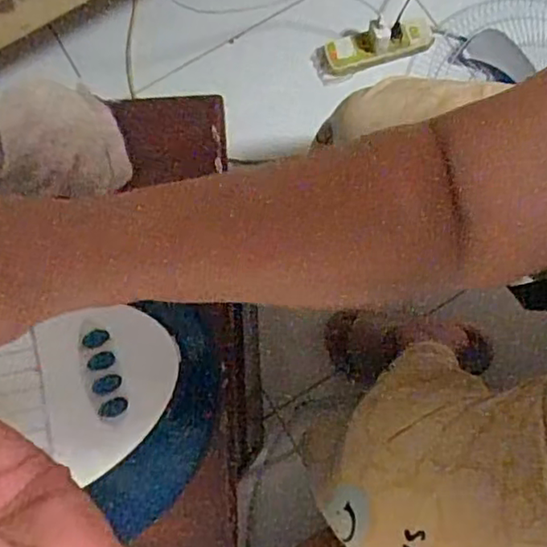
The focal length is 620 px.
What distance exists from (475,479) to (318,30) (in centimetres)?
77.8

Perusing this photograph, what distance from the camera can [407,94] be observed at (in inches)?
20.64

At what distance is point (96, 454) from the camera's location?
0.469m

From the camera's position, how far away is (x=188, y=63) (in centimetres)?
107.5

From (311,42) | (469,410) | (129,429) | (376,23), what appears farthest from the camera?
(311,42)

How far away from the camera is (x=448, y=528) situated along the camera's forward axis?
501 mm

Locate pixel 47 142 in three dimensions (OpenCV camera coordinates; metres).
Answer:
(-0.184, -0.108, 0.508)

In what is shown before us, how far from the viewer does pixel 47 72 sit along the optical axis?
3.405ft

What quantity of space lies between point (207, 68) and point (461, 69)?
0.441m

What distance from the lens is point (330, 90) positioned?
103.1 centimetres

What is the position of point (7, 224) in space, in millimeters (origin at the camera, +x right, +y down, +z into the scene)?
(-98, -19, 234)

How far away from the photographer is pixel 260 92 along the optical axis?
1.048 m

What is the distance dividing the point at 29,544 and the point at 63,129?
1.228 feet

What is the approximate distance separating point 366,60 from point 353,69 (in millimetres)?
26

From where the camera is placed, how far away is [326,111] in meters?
1.067

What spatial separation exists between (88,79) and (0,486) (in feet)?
3.176

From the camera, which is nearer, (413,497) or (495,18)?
(413,497)

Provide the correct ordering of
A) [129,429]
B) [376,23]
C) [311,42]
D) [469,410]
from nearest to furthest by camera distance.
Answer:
[129,429], [469,410], [376,23], [311,42]

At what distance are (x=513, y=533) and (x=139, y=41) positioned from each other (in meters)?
0.921

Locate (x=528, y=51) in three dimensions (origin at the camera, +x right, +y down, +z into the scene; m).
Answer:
(0.437, -0.380, 0.998)

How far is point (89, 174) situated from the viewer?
0.520m

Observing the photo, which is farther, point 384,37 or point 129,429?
point 384,37

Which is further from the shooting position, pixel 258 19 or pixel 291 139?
pixel 291 139
